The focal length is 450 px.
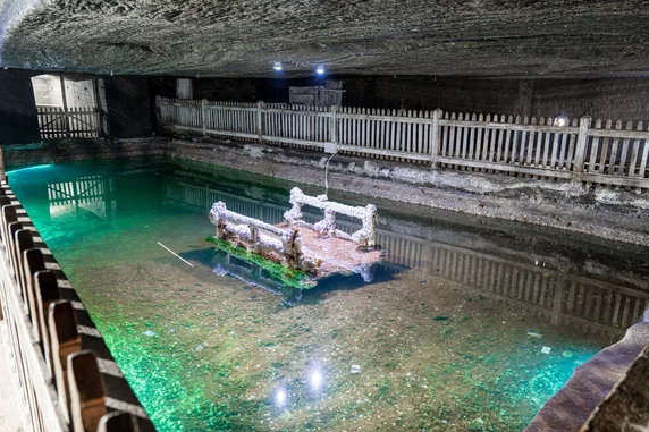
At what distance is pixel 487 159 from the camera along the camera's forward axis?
10464mm

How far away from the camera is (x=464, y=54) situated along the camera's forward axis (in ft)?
20.6

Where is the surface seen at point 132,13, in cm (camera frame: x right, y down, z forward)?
(-135, -142, 317)

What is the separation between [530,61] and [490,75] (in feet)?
17.3

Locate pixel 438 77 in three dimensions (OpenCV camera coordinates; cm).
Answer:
(360, -437, 1431)

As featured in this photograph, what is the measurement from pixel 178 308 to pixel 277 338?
144cm

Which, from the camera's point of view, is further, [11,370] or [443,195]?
[443,195]

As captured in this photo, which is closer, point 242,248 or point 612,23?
point 612,23

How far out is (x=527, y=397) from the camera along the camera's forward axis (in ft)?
13.4

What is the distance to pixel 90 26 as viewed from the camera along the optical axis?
150 inches

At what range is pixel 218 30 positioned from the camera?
420 centimetres

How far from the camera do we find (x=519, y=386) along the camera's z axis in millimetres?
4252

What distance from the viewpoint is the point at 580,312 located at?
18.8ft

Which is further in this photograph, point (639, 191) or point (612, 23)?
point (639, 191)

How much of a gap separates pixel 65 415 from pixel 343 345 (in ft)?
11.6

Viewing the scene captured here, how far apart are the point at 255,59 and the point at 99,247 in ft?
13.7

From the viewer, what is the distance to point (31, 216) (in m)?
9.60

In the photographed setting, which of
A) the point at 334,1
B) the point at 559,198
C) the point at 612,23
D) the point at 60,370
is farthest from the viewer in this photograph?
the point at 559,198

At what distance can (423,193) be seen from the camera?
35.0 ft

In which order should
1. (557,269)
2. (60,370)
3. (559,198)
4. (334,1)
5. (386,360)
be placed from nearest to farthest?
1. (60,370)
2. (334,1)
3. (386,360)
4. (557,269)
5. (559,198)

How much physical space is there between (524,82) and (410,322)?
32.5 feet

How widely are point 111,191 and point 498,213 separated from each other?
32.0ft

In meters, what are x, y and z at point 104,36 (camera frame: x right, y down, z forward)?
(-2.26, -1.85, 4.66)
